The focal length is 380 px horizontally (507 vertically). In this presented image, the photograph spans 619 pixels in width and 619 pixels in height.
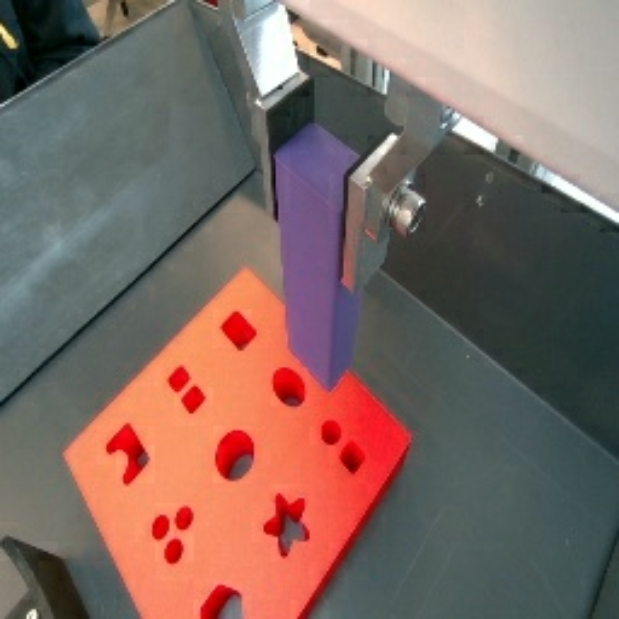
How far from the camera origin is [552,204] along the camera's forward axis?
312 millimetres

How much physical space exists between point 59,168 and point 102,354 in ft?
0.604

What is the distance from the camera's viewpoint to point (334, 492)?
31.3cm

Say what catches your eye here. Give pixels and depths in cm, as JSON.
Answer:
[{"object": "bar", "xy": [322, 315], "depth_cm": 16.5}]

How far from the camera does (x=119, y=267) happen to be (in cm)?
48.9

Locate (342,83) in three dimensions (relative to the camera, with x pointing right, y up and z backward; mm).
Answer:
(44, 188, -417)

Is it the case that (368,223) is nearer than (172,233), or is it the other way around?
(368,223)

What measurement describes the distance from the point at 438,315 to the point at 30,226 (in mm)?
494

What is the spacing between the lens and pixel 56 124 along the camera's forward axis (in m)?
0.465

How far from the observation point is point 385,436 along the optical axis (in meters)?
0.330

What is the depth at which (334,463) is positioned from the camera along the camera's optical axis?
32.4cm

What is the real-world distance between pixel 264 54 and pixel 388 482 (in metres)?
0.285

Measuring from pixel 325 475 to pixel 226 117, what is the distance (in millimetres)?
423

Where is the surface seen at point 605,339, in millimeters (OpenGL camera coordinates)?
(260, -20, -321)

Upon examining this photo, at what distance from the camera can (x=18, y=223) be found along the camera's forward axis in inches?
17.53

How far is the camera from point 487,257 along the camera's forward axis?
37.2 cm

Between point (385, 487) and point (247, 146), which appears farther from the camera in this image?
point (247, 146)
